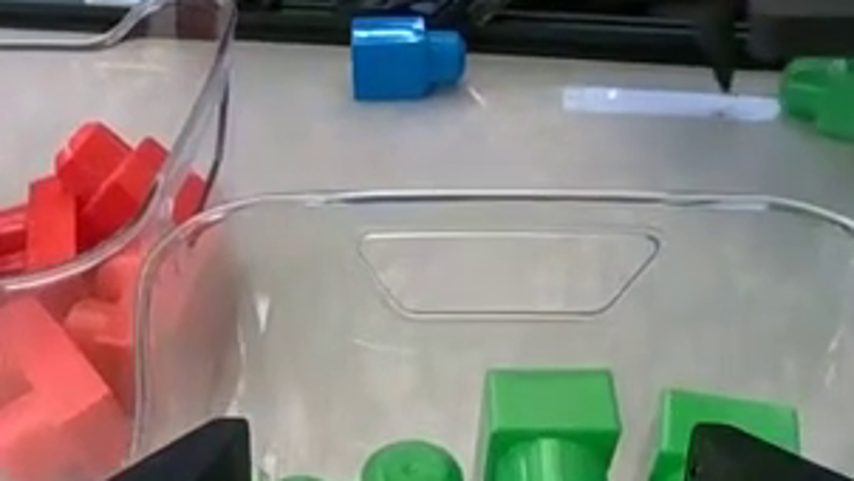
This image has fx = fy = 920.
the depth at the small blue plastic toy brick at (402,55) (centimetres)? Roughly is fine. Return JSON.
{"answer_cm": 47}
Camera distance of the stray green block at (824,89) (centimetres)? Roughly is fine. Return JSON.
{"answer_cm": 44}
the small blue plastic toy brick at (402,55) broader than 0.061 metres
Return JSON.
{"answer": false}
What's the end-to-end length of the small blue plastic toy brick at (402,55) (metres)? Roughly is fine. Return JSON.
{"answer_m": 0.06}
